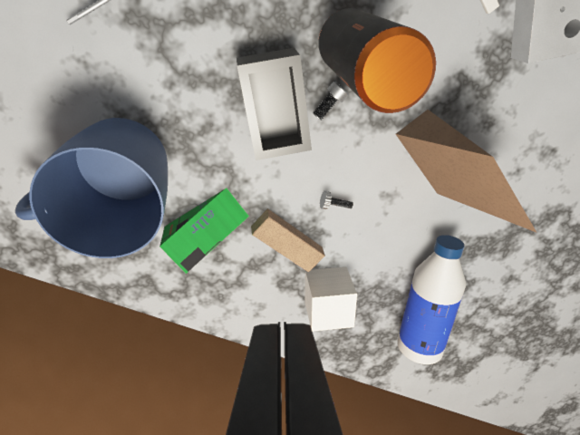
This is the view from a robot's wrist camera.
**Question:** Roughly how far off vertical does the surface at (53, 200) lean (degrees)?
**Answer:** 3

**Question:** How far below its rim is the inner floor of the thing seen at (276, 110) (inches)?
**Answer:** 1

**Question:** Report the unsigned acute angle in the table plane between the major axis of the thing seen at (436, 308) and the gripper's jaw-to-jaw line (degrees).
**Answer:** 86

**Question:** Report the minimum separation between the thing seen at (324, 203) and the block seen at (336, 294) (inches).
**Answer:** 3

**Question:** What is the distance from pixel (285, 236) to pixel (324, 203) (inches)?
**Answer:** 2

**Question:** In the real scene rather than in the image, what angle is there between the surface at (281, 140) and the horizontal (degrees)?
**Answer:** 89

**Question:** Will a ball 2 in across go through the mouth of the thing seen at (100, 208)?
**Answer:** Yes

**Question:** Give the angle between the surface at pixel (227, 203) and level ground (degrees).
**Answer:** 26

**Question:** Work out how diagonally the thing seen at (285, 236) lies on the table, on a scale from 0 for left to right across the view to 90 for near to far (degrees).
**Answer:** 42

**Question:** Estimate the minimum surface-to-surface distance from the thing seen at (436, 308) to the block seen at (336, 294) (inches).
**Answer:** 3

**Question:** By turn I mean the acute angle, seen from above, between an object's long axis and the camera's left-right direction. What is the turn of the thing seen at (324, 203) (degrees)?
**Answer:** 16

